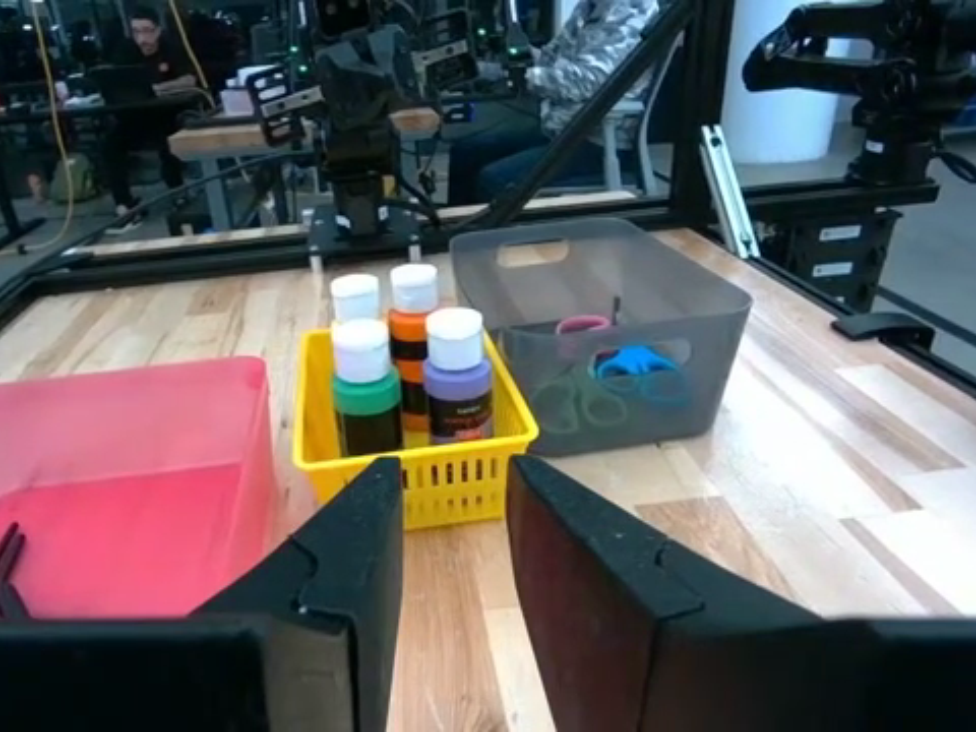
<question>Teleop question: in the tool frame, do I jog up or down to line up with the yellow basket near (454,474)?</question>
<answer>down</answer>
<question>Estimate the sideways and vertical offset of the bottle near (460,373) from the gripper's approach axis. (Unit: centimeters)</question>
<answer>right 1.7 centimetres, down 5.2 centimetres</answer>
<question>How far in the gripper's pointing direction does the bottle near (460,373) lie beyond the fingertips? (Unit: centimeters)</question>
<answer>about 20.0 centimetres</answer>
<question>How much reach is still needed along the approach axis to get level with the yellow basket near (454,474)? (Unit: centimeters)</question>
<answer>about 18.0 centimetres</answer>
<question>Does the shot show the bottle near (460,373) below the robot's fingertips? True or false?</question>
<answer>false</answer>
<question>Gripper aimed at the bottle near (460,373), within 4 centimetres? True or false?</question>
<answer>false</answer>
